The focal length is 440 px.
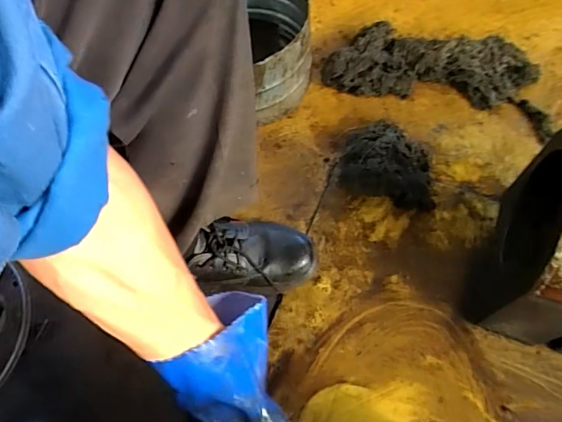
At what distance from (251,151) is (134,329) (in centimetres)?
25.2

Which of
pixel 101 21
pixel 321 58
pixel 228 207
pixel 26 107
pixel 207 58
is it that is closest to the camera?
pixel 26 107

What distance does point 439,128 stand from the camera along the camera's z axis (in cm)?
78.1

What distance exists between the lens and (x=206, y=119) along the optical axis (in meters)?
0.427

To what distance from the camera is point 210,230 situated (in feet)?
2.002

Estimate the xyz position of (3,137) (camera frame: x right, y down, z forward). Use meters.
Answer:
(-0.119, -0.032, 0.188)

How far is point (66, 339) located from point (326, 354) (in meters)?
0.390

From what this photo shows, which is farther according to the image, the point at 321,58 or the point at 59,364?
the point at 321,58

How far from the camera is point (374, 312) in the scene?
2.097 ft

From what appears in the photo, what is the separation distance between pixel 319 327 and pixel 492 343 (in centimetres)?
24.1

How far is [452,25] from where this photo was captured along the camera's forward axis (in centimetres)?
89.3

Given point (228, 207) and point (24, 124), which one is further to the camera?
point (228, 207)

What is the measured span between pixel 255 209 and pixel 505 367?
1.418 ft

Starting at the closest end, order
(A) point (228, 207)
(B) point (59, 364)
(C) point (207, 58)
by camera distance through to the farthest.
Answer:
(C) point (207, 58) → (A) point (228, 207) → (B) point (59, 364)

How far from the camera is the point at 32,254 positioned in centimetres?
27.1

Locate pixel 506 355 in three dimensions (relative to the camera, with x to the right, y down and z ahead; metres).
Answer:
(0.312, 0.199, 0.604)

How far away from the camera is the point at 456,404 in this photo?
0.581m

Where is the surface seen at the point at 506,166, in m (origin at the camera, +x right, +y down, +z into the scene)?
(0.384, -0.076, 0.746)

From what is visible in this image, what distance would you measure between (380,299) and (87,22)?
514 mm

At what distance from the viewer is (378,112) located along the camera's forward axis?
804 millimetres

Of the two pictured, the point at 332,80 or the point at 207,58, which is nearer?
the point at 207,58

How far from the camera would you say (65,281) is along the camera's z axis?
31.3 cm
